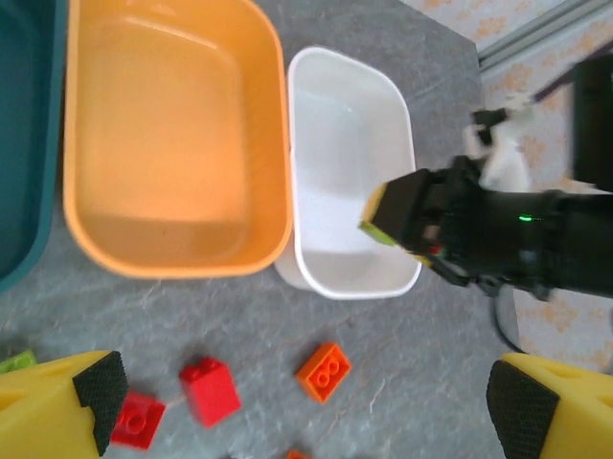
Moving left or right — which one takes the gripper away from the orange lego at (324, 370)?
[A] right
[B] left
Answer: B
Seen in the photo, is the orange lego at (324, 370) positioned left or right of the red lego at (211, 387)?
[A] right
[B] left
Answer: A
